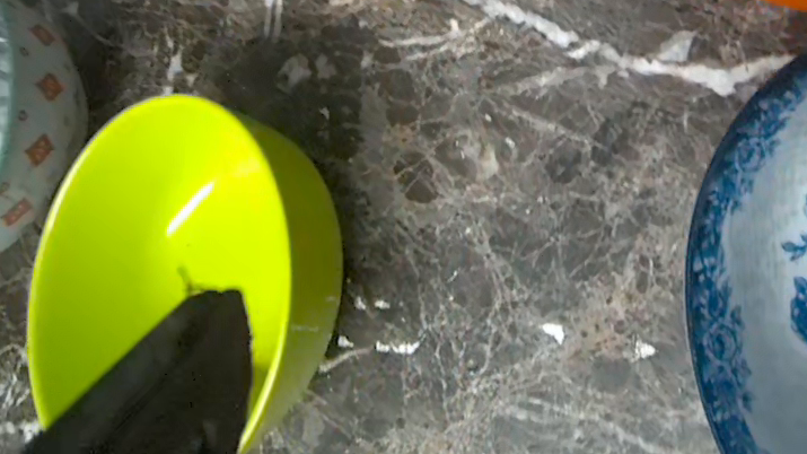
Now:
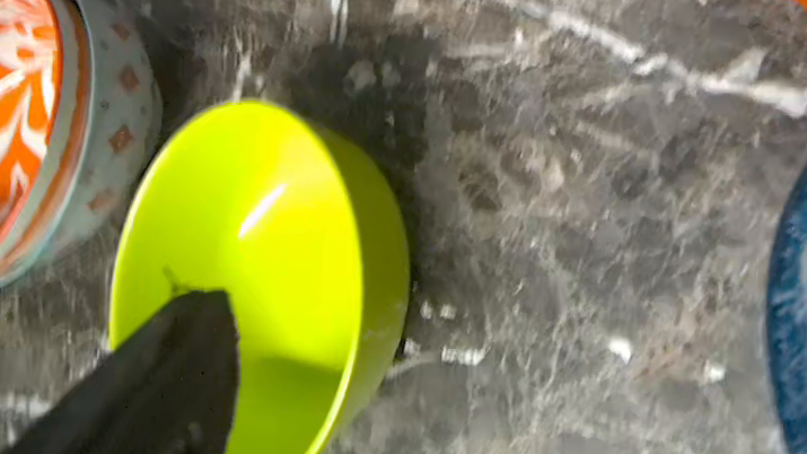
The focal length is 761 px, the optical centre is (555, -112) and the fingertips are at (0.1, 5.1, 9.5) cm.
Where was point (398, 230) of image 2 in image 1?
[331, 224]
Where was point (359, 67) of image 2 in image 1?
[293, 61]
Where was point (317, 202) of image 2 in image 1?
[247, 198]
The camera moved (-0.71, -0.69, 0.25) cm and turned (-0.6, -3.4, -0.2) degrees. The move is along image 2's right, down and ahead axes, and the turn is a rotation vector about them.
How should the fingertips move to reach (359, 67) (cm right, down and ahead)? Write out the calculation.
In image 1: (293, 61)
Lens distortion: small
Without the rotation = (293, 61) rotated by (0.6, 3.4, 0.2) degrees = (343, 49)
Shift in y = 49 - 67 = -18 px
Pixels from centre = 49 - (-112) = 161 px
Depth = (focal length × move down - pixels from centre × move ahead) / shift = (761 × (-0.69) - 161 × 0.25) / (-18) = (-525.09 - 40.25) / (-18) = -565.34 / (-18) = 31.4 cm
Right of the camera ≈ -8.1 cm
Down from the camera ≈ 6.9 cm
From the fingertips = (right, down, depth) - fingertips = (-8.1, 6.9, 31.4) - (0.1, 5.1, 9.5) = (-8.2, 1.8, 21.9) cm
Is that point where the fingertips would close? no
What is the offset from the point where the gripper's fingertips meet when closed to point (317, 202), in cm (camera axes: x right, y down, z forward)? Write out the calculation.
In image 1: (247, 198)
Lens distortion: small
Without the rotation = (247, 198) rotated by (0.6, 3.4, 0.2) degrees = (298, 181)
Shift in y = 181 - 202 = -21 px
Pixels from centre = 181 - (-112) = 293 px
Depth = (focal length × move down - pixels from centre × move ahead) / shift = (761 × (-0.69) - 293 × 0.25) / (-21) = (-525.09 - 73.25) / (-21) = -598.34 / (-21) = 28.5 cm
Right of the camera ≈ -8.9 cm
Down from the camera ≈ 10.9 cm
From the fingertips = (right, down, depth) - fingertips = (-8.9, 10.9, 28.5) - (0.1, 5.1, 9.5) = (-9.0, 5.8, 19.0) cm
Is that point where the fingertips would close? no
